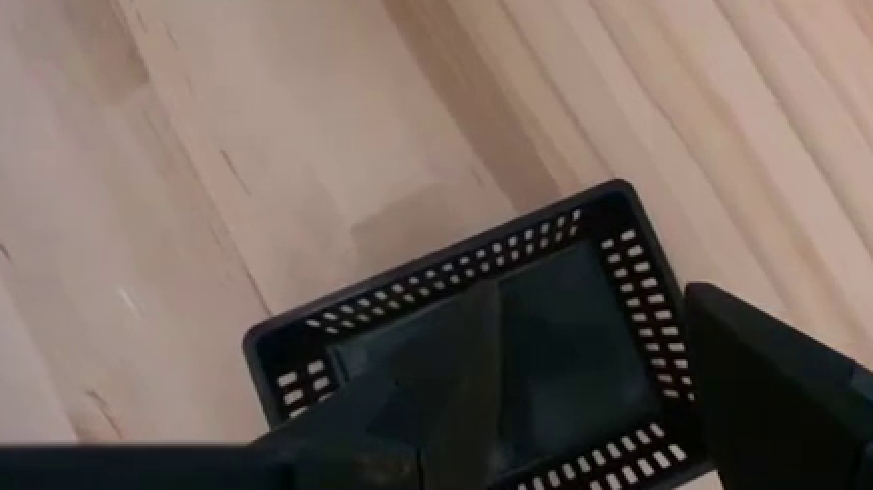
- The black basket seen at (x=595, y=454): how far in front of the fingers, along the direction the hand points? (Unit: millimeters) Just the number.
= 127
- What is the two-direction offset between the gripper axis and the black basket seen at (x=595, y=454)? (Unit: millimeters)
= right by 14 / down by 148
